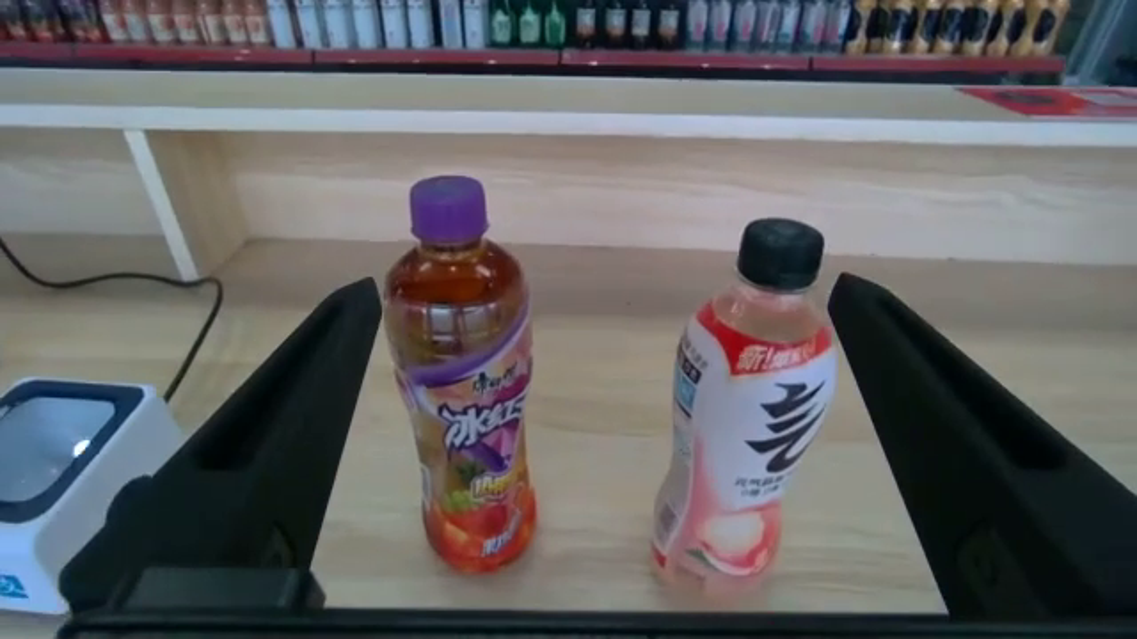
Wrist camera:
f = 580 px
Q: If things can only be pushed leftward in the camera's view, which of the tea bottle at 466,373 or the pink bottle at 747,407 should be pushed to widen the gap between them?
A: the tea bottle
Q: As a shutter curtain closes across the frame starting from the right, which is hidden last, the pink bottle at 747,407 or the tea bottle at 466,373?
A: the tea bottle
